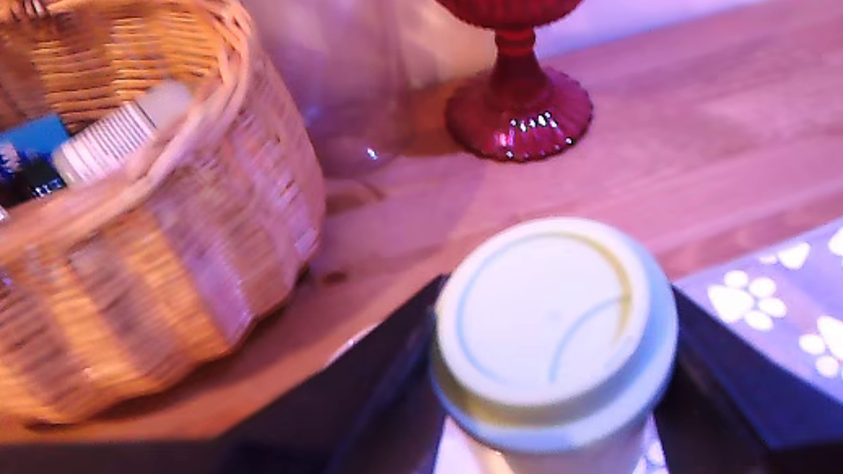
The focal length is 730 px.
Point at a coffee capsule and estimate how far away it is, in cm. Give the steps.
Position in the image: (549, 329)
Edges: (435, 311), (663, 395)
Size in pixels = √((663 − 435)² + (395 − 311)²) = 243 px
True size ≈ 3.4 cm
Distance = focal length × true size ÷ size in pixels = 730 × 3.4 ÷ 243 = 10.2 cm
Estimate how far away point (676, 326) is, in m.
0.10
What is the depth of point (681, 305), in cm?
11.2
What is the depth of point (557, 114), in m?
0.44
